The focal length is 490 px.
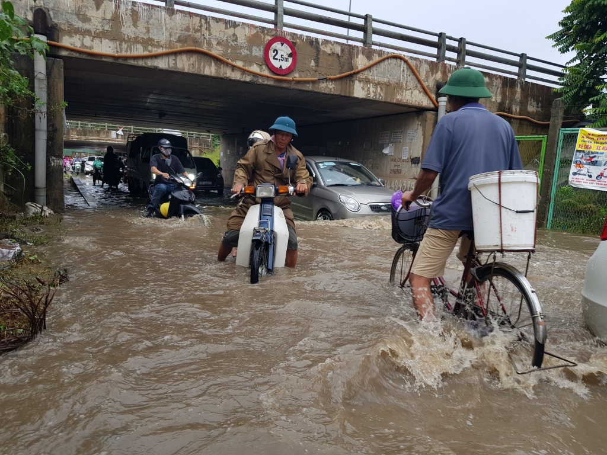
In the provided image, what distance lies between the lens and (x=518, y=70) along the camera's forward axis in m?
14.4

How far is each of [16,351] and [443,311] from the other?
9.31ft

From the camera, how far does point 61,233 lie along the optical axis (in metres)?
7.48

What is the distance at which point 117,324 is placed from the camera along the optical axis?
11.8 ft

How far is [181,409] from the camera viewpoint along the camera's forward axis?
243 cm

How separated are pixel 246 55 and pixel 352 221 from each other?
4.33m

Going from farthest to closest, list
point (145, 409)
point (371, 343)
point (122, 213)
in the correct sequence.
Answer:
1. point (122, 213)
2. point (371, 343)
3. point (145, 409)

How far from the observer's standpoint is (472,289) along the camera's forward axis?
336cm

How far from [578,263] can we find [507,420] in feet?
17.2

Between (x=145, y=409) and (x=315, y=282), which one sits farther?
(x=315, y=282)

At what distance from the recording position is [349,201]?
9250 millimetres

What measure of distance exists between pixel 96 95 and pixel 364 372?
48.4 feet

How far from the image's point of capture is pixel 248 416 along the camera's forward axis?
2381mm

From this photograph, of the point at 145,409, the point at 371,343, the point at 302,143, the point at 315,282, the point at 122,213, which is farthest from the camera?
the point at 302,143

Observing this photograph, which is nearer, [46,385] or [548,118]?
[46,385]

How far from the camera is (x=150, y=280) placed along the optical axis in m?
4.98

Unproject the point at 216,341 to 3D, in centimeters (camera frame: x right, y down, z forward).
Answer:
(-59, 78, 333)

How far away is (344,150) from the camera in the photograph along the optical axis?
637 inches

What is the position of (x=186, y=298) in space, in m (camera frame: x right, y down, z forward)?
(-1.04, 0.64, 4.33)

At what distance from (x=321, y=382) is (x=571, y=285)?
3927 millimetres

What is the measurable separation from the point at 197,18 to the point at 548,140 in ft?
24.8

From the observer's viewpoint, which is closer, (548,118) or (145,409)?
(145,409)

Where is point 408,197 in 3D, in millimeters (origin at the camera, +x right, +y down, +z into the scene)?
(743, -213, 3461)
